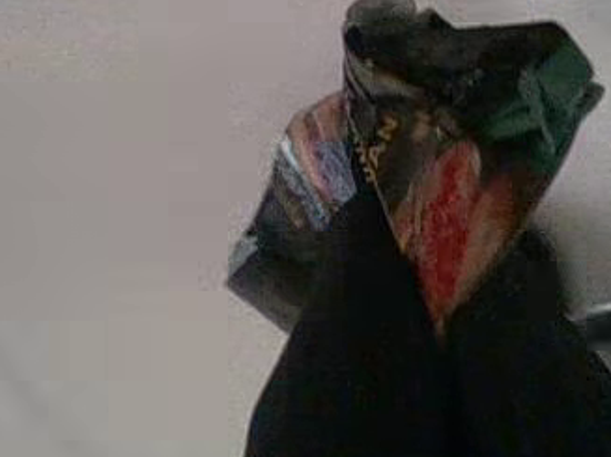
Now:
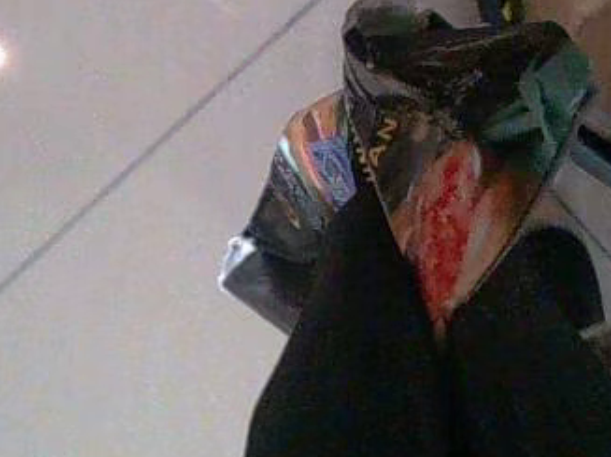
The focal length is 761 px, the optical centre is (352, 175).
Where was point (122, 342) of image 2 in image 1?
[39, 77]
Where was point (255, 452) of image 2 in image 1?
on the gripper
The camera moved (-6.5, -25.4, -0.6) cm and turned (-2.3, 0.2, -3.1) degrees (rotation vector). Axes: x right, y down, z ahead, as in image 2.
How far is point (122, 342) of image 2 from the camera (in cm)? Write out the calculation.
Match in image 1: (39, 77)
Lens distortion: small
Corrected for the turn = (39, 77) rotated by (2.3, -0.2, 3.1) degrees = (40, 29)
Parallax in y = 29 − 342 = -313 px
Pixels from centre = 29 − 175 = -146 px
Depth = (focal length × move down − pixels from centre × move ahead) / parallax = (761 × (-25.4) − (-146) × (-0.6)) / (-313) = (-19329.4 − 87.6) / (-313) = -19417 / (-313) = 62.0 cm
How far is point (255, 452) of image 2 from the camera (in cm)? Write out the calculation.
Match in image 1: it moves with the camera, so can't triangulate
Depth by eye ≈ 6.0 cm
